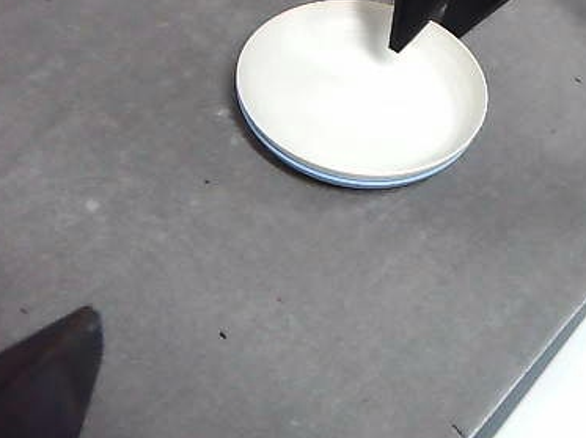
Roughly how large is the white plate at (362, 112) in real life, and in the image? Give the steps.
True size ~ 20.4 cm
Edges: (238, 91), (486, 91)
Size in pixels = 486 - 238 = 248 px
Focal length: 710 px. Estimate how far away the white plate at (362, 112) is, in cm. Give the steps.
Distance from the camera = focal length * true size / size in pixels = 710 * 20.4 / 248 = 58.4 cm
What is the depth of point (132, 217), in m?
0.500
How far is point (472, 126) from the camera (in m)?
0.574
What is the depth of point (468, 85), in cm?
60.6
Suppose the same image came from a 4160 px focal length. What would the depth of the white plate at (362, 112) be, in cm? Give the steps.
Distance from the camera = focal length * true size / size in pixels = 4160 * 20.4 / 248 = 342.2 cm
